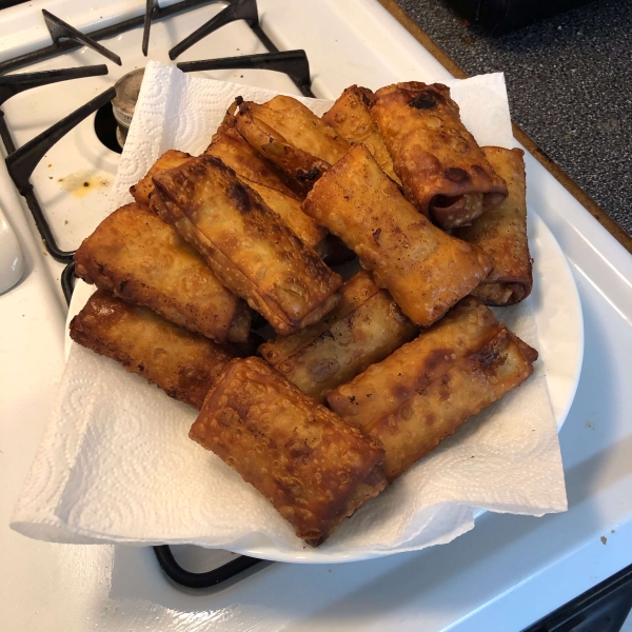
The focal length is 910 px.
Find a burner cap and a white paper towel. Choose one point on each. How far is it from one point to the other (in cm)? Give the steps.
Burner cap: pixel (125, 101), depth ≈ 59.5 cm
White paper towel: pixel (193, 488), depth ≈ 44.2 cm
Offset in the image plane ≈ 23.3 cm
Depth offset = 59.5 - 44.2 = 15.3 cm
Straight-line distance = sqrt(offset in the image plane^2 + depth offset^2) = sqrt(23.3^2 + 15.3^2) = 27.9 cm
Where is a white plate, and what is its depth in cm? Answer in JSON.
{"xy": [550, 349], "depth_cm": 47.8}
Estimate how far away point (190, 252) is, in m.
0.476
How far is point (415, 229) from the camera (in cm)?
46.9
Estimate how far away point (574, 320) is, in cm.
48.2
